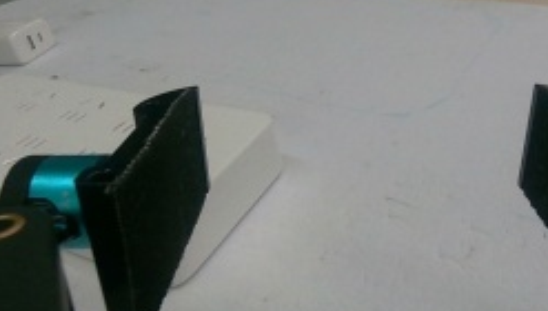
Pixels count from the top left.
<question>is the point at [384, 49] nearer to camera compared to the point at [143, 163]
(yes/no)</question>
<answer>no</answer>
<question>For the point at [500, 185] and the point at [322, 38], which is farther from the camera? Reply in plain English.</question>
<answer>Depth comparison of the point at [500, 185] and the point at [322, 38]: the farther is the point at [322, 38].</answer>
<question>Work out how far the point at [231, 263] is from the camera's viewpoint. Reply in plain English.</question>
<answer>The camera is separated from the point at [231, 263] by 19.9 centimetres.</answer>
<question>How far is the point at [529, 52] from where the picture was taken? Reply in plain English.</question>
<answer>Along the camera's viewing axis, the point at [529, 52] is 30.3 centimetres out.</answer>
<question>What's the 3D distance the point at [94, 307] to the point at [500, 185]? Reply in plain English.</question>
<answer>Straight-line distance, the point at [94, 307] to the point at [500, 185]: 17.5 centimetres.</answer>
